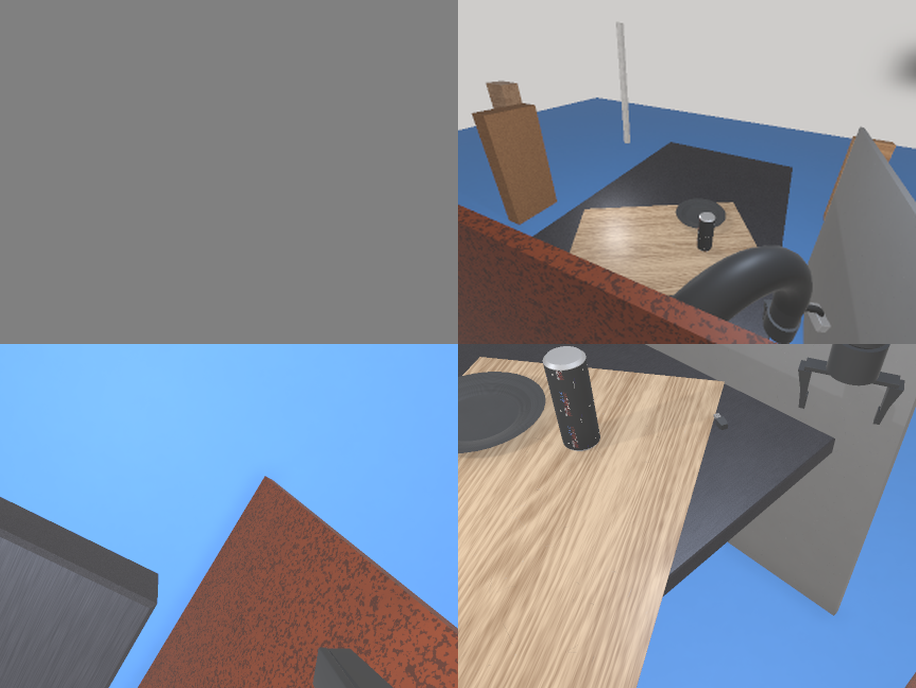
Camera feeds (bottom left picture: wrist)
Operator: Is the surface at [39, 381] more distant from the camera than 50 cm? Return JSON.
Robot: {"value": true}
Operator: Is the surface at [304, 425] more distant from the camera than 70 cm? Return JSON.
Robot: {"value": true}
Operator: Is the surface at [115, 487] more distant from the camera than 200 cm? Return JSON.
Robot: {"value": false}
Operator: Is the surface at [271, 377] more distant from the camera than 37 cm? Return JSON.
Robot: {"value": true}
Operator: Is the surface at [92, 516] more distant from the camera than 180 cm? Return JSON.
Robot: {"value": false}
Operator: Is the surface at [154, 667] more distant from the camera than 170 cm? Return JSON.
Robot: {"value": false}
